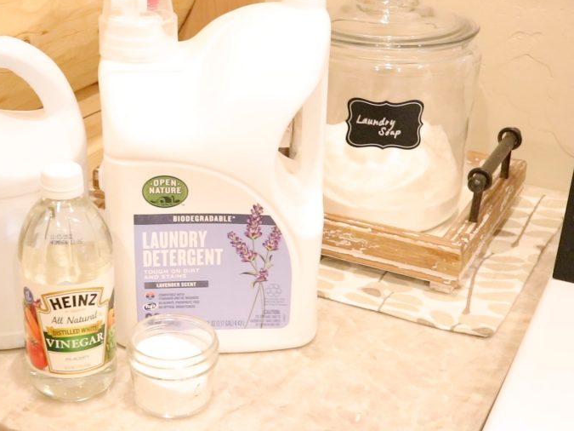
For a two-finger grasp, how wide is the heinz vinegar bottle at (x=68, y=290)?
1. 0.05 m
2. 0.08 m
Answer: 2
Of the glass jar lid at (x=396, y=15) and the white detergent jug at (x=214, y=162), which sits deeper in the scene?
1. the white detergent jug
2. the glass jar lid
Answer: 2
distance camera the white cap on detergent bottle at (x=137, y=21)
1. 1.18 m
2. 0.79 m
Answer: 1
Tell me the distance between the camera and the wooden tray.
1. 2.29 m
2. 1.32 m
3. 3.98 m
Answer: 2
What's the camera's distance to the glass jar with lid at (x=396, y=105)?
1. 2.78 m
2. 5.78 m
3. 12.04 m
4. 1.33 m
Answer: 4
